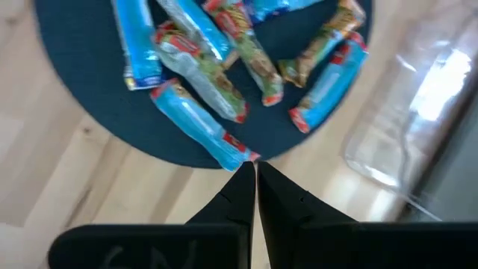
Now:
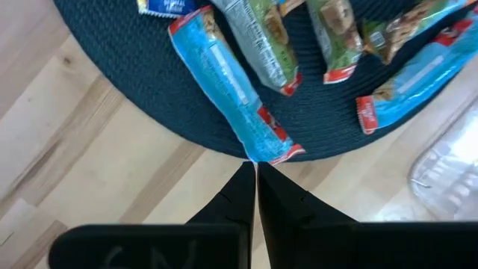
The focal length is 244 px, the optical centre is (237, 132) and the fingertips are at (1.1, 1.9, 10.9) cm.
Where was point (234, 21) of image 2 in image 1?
[194, 81]
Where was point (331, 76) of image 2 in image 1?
[268, 101]
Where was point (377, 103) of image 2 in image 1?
[302, 111]
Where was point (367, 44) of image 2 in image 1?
[285, 76]
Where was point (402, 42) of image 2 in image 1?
[308, 70]
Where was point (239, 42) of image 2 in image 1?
[200, 95]
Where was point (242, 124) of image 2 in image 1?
[214, 147]
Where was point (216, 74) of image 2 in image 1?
[190, 120]
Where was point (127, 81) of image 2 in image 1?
[130, 135]
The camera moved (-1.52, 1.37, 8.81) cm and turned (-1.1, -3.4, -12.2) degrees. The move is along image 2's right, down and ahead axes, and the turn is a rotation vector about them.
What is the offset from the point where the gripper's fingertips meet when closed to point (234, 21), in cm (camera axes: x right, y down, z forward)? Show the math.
Match in image 1: (194, 81)
Lens distortion: small
Corrected for the turn = (194, 81) rotated by (1.1, 3.4, 12.2) degrees = (221, 70)
Disparity in y = 70 - 21 = 49 px
Pixels from centre = 70 - 132 = -62 px
Depth = (focal length * move down - pixels from centre * move ahead) / disparity = (244 * 1.37 - (-62) * 8.81) / 49 = (334.28 - (-546.22)) / 49 = 880.5 / 49 = 18.0 cm
Right of the camera = (x - centre x) * depth / focal length = (234 - 237) * 18.0 / 244 = -0.2 cm
Down from the camera = (y - centre y) * depth / focal length = (21 - 132) * 18.0 / 244 = -8.2 cm
Offset = (right, down, depth) - fingertips = (-0.2, -8.2, 18.0) - (1.1, 1.9, 10.9) = (-1.3, -10.1, 7.1) cm
If I closed now, would that point be between the fingertips? no
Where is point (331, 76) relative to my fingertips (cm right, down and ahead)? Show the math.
Match in image 1: (268, 101)
Lens distortion: small
Corrected for the turn = (268, 101) rotated by (1.1, 3.4, 12.2) degrees = (289, 105)
Disparity in x = 289 - 331 = -42 px
Pixels from centre = 289 - 237 = 52 px
Depth = (focal length * move right - pixels from centre * move ahead) / disparity = (244 * (-1.52) - 52 * 8.81) / (-42) = (-370.88 - 458.12) / (-42) = -829 / (-42) = 19.7 cm
Right of the camera = (x - centre x) * depth / focal length = (331 - 237) * 19.7 / 244 = 7.6 cm
Down from the camera = (y - centre y) * depth / focal length = (76 - 132) * 19.7 / 244 = -4.5 cm
Offset = (right, down, depth) - fingertips = (7.6, -4.5, 19.7) - (1.1, 1.9, 10.9) = (6.5, -6.4, 8.8) cm
If I closed now, would that point be between the fingertips? no
